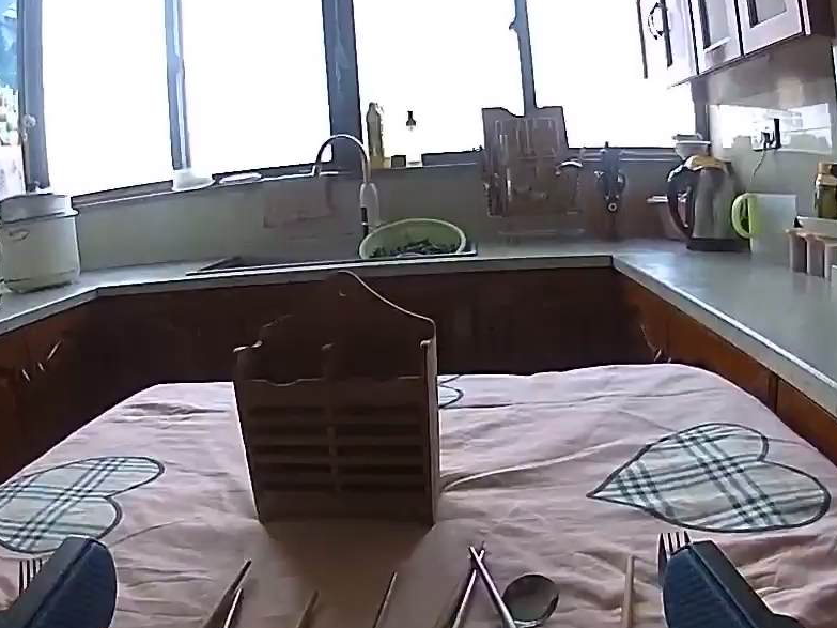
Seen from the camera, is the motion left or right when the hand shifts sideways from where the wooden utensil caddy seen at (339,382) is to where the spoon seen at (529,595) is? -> right
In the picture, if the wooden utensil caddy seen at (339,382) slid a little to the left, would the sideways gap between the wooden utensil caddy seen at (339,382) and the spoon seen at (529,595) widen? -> yes
